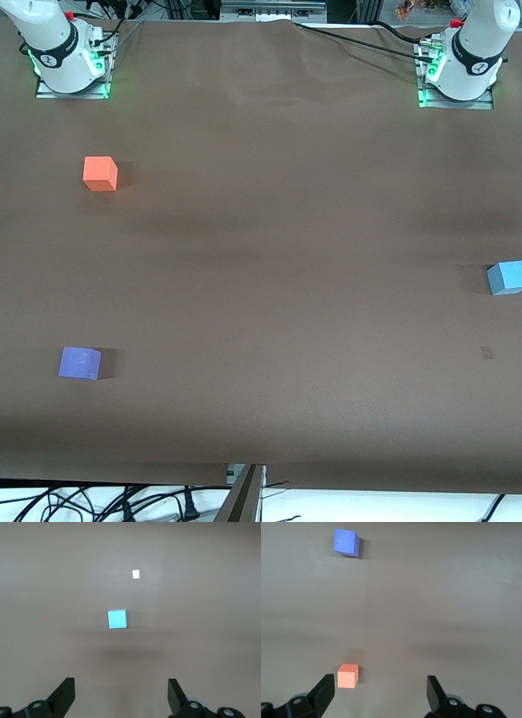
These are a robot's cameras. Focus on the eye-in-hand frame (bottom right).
Width across the orange block at pixel (347, 675), please.
A: 45 millimetres
B: 133 millimetres
C: 229 millimetres
D: 77 millimetres
Answer: D
Between the orange block at pixel (347, 675) and the purple block at pixel (346, 543), which is further from where the shot was taken?
A: the orange block
B: the purple block
Answer: A
How much distance lies between the orange block at pixel (347, 675) and the purple block at pixel (346, 543), point to point?
A: 1235 millimetres
B: 729 millimetres
C: 430 millimetres
Answer: C
